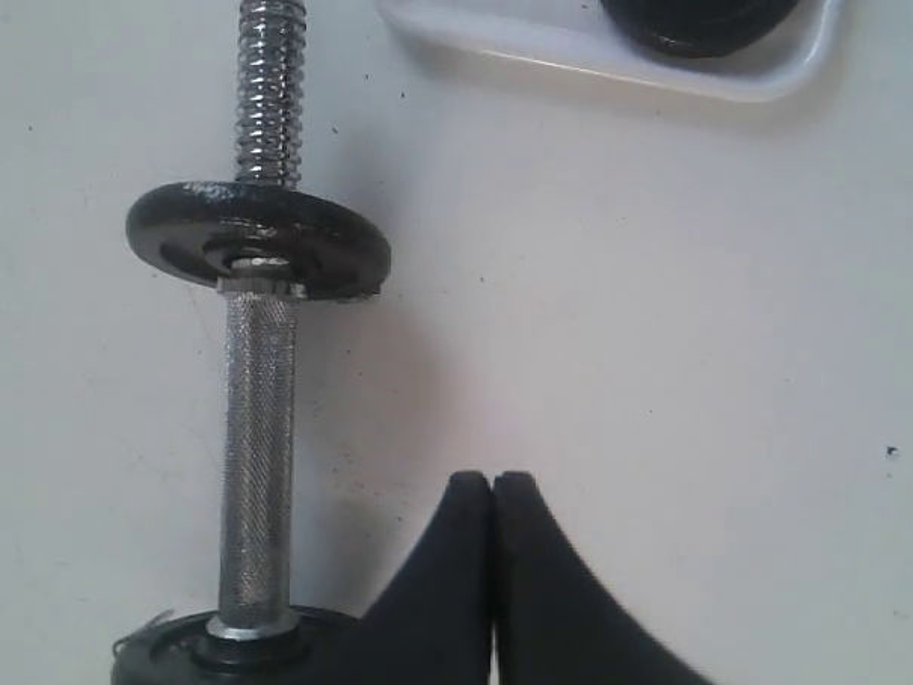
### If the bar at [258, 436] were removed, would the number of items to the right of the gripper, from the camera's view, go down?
no

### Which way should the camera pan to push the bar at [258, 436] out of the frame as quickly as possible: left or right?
right

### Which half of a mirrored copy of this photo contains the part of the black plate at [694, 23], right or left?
left

